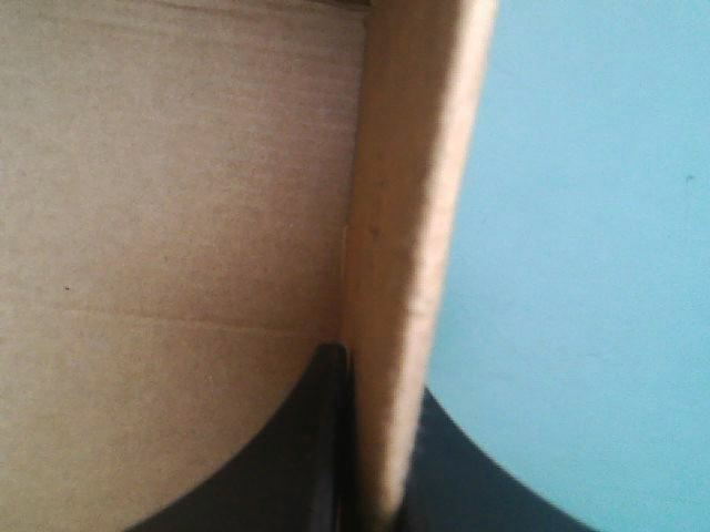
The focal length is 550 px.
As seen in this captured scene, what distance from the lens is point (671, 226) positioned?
0.179 m

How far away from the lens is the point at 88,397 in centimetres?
16.5

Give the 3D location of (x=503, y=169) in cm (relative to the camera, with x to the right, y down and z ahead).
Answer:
(4.7, -2.2, 17.2)

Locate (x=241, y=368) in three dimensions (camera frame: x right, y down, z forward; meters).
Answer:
(-0.034, 0.038, 0.164)

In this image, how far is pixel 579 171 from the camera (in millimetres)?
175

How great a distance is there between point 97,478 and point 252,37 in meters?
0.139

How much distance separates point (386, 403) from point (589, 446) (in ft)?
0.432

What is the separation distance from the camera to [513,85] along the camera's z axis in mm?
171

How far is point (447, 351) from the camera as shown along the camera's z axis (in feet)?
0.571

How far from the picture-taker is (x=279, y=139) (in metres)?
0.155

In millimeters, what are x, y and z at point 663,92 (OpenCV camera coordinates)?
(99, -47, 177)

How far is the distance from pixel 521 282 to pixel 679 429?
0.074 m

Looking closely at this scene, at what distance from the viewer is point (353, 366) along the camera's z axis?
11.4 centimetres

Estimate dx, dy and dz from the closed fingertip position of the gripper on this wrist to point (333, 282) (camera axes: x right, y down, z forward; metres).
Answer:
(-0.007, -0.020, 0.039)

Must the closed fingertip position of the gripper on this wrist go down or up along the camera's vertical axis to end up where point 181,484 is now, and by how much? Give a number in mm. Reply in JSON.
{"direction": "down", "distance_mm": 43}

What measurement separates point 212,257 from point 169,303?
1.9 centimetres

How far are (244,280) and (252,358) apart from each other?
0.024 metres

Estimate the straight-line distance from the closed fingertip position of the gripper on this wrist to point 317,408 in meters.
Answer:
0.033

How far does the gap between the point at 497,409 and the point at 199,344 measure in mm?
96

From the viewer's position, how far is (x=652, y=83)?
176mm

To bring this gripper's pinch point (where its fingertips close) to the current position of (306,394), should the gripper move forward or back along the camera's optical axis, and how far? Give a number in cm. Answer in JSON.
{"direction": "back", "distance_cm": 2.8}

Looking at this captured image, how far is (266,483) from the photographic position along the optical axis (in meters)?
0.069
